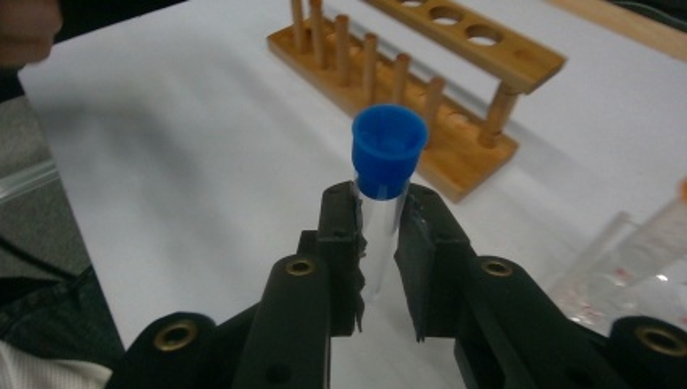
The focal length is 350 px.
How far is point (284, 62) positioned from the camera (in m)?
0.34

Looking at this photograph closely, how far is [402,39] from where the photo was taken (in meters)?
0.36

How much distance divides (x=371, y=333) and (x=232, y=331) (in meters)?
0.15

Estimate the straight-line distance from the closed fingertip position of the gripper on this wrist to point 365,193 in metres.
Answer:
0.04

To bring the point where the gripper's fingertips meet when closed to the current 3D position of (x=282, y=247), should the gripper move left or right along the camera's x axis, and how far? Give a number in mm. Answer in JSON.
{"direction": "left", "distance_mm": 48}

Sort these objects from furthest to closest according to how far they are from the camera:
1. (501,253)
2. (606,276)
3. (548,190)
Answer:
(548,190)
(501,253)
(606,276)

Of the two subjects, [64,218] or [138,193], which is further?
[64,218]

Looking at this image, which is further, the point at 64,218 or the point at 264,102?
the point at 64,218

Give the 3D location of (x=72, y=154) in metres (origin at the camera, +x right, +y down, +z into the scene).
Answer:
(-0.216, -0.031, 0.279)

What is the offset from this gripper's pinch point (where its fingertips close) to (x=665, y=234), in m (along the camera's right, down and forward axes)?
(0.105, 0.008, 0.011)

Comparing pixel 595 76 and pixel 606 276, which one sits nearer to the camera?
pixel 606 276

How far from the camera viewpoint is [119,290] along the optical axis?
0.700 ft

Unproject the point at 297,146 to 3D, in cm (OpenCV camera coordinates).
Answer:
(-3.6, -3.7, 27.8)

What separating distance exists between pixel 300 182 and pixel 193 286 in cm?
9.9

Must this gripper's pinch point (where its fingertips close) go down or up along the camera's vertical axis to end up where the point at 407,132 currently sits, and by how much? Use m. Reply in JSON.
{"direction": "up", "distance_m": 0.018}

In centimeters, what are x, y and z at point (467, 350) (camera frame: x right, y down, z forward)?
(2.5, 3.2, 7.2)

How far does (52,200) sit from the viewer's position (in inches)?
40.59

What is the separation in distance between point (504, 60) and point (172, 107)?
0.27 meters

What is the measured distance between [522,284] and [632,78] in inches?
14.21

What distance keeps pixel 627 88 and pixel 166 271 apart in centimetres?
40.0

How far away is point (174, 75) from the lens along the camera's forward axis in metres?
0.33

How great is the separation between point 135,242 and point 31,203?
1.11 metres

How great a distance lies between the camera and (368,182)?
0.07 meters

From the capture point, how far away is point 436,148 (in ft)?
0.83

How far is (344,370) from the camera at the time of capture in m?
0.19

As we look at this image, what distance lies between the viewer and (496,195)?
0.25 meters

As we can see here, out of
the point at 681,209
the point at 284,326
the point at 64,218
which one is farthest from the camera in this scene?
the point at 64,218
